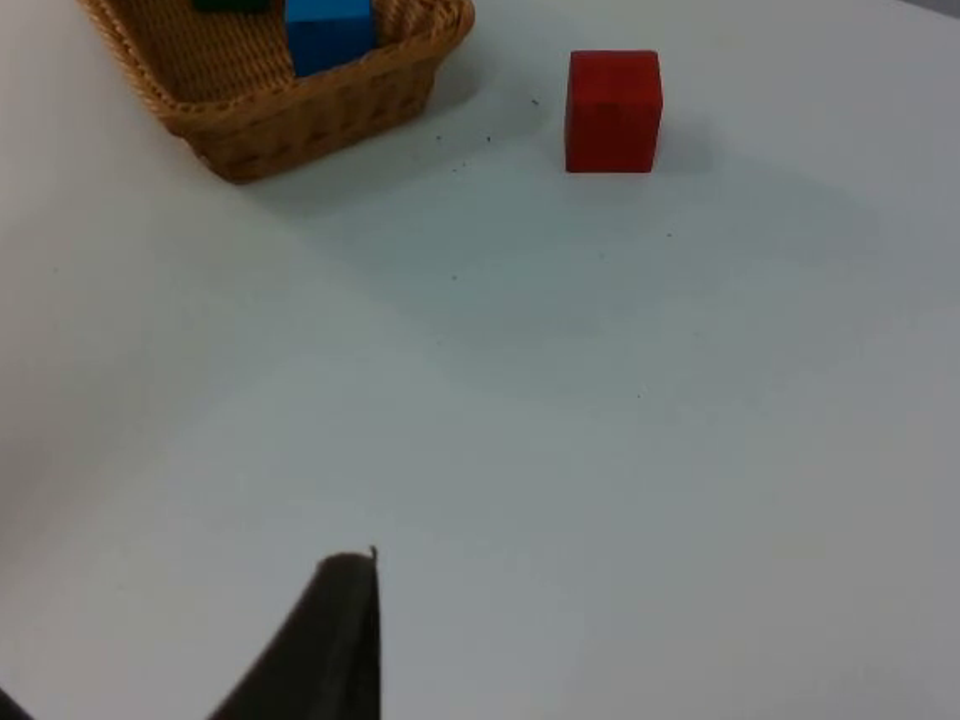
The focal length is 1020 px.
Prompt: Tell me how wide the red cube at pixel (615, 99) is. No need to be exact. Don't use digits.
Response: five centimetres

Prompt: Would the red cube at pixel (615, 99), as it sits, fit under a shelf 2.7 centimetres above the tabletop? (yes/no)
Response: no

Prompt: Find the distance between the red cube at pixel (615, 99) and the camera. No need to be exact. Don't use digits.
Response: fifty-five centimetres

